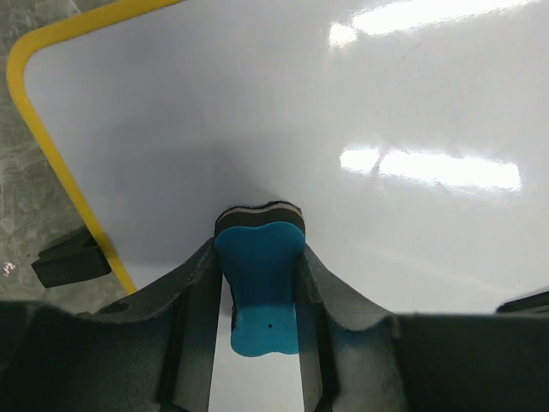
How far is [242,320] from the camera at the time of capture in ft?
0.482

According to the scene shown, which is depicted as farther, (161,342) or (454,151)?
(454,151)

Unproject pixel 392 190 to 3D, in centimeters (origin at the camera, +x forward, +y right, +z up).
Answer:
(13.8, 4.9, 0.7)

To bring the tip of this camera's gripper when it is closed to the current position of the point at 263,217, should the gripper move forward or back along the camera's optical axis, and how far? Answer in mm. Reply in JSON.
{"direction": "back", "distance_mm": 19}

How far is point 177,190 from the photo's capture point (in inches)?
5.50

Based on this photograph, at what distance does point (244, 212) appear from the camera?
13.5 centimetres

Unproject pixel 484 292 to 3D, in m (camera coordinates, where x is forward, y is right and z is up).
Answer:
(0.162, 0.103, -0.041)

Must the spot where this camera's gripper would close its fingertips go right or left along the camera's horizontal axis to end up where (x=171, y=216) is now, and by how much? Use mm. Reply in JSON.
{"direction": "left", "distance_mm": 38}

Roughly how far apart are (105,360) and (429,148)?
0.412ft

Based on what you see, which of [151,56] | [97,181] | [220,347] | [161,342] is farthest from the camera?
[220,347]

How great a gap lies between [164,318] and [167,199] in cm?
8.2

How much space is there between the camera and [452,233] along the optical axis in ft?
0.483

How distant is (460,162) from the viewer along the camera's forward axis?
0.432ft

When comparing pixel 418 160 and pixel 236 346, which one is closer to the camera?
pixel 418 160

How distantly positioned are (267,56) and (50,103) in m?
0.082

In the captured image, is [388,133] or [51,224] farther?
[51,224]

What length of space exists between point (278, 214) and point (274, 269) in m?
0.022

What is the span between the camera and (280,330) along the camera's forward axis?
5.84 inches

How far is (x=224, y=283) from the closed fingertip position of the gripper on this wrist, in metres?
0.028

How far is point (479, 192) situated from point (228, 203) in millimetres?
105

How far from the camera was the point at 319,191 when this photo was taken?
0.139 metres

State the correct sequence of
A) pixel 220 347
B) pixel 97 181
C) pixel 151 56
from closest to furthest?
pixel 151 56 → pixel 97 181 → pixel 220 347

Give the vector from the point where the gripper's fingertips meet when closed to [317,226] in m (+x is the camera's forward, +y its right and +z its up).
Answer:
(-0.003, 0.025, 0.010)

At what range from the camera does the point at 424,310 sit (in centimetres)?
16.9

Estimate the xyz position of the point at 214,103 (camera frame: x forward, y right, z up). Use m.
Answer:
(0.122, -0.021, 0.038)

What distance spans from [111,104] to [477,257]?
0.168 meters

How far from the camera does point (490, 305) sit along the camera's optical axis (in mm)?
166
